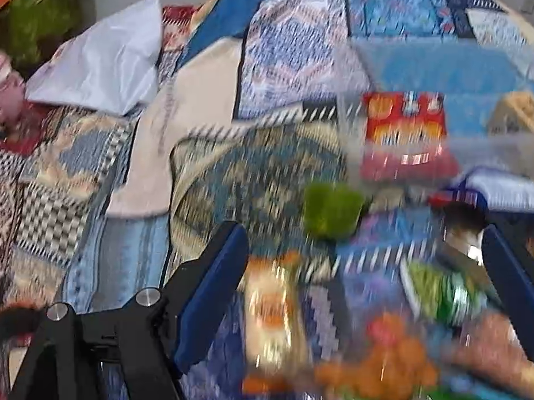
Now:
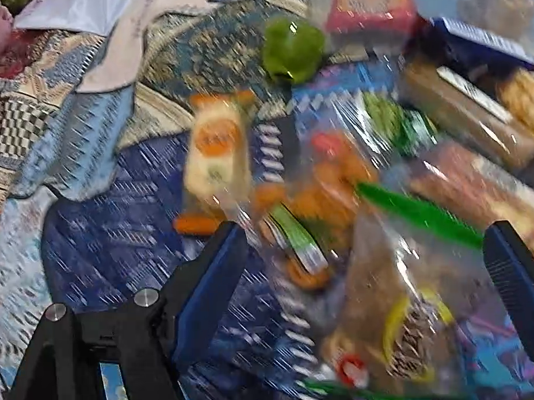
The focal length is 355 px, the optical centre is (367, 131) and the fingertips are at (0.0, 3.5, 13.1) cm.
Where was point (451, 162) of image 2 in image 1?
[490, 337]
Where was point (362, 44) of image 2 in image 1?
[400, 188]
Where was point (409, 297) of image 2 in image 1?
out of view
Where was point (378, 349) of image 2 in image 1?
out of view
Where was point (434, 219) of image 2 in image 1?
out of view
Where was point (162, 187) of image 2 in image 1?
[222, 346]
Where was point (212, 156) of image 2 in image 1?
[269, 327]
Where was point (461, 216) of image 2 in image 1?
[496, 384]
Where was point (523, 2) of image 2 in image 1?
out of view
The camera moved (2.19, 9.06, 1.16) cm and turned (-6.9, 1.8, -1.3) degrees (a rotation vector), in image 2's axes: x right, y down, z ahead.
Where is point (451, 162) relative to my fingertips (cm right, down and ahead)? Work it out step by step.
Same point in image 1: (490, 337)
Lens distortion: too large to triangulate
Depth by eye: about 19.1 cm
Right of the camera = (x - centre x) * depth / focal length = (451 - 367) * 19.1 / 355 = 4.5 cm
Down from the camera = (y - centre y) * depth / focal length = (162 - 131) * 19.1 / 355 = 1.7 cm
From the fingertips = (right, down, depth) - fingertips = (4.5, 1.7, 19.1) - (0.0, 3.5, 13.1) = (4.5, -1.8, 6.0) cm
Between the fingers? no
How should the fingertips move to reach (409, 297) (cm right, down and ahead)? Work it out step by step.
Same point in image 1: out of view, so can't triangulate
Depth by eye: about 12.8 cm
Right of the camera: about 1.7 cm
Down from the camera: about 6.5 cm
From the fingertips = (right, down, depth) - fingertips = (1.7, 6.5, 12.8) - (0.0, 3.5, 13.1) = (1.7, 3.0, -0.3) cm
Between the fingers? no
